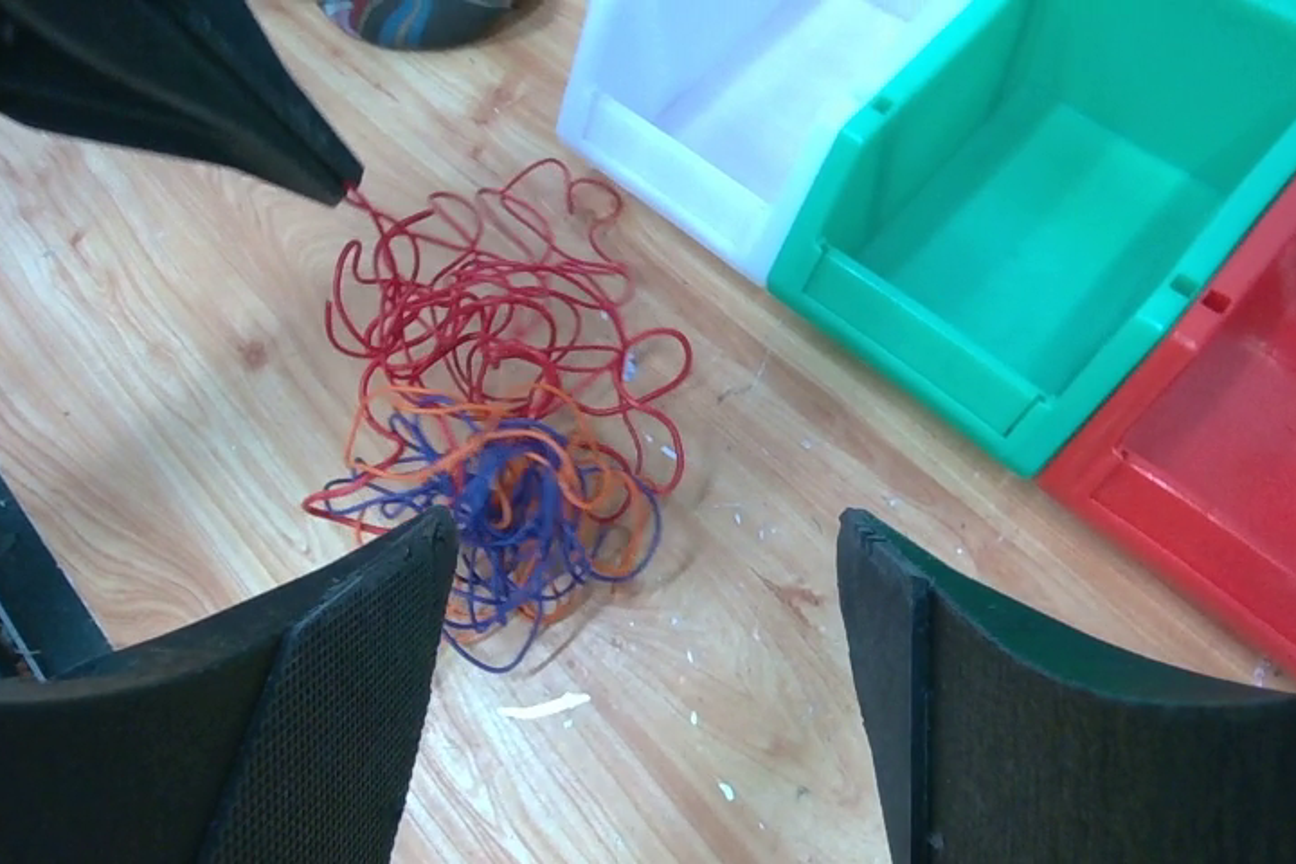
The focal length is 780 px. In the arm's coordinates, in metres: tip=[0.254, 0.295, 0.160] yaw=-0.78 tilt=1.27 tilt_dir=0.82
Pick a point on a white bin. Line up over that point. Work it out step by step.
White bin: pixel (720, 85)
Going straight down, the gripper lands at: (700, 637)
Error right in the image ≈ 0.013 m
Error up in the image ≈ 0.258 m
Image right, in the arm's axes = (cos(yaw), sin(yaw)) = (cos(-0.78), sin(-0.78)) = (0.711, -0.703)
Image up, in the arm's axes = (-sin(yaw), cos(yaw)) = (0.703, 0.711)
Move = error right * image right + error up * image up = 0.013 * (0.711, -0.703) + 0.258 * (0.703, 0.711) = (0.191, 0.174) m
Target = tip + move = (0.254, 0.295) + (0.191, 0.174) = (0.445, 0.469) m
Length of the move = sqrt(0.191^2 + 0.174^2) = 0.258 m
Lined up to begin with (within 0.02 m)? 0.258 >= 0.02, so no
